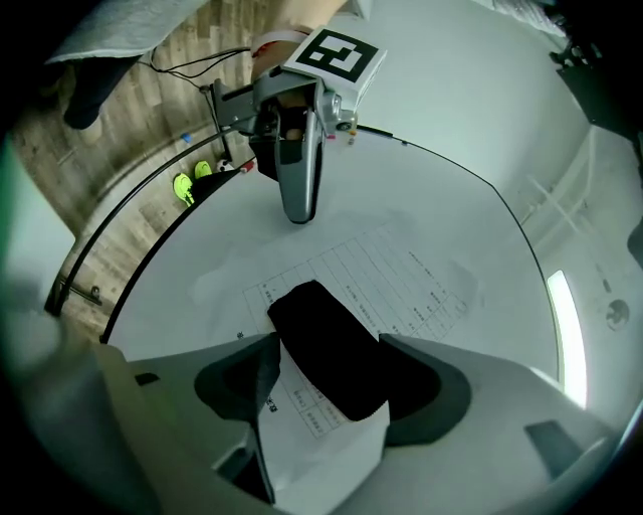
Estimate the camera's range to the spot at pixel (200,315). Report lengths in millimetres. 128 mm
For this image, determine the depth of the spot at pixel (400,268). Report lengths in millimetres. 170 mm
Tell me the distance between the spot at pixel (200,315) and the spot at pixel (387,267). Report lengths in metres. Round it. 0.21 m
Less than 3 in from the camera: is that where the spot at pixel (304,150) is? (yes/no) no
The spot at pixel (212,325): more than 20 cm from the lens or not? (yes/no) no
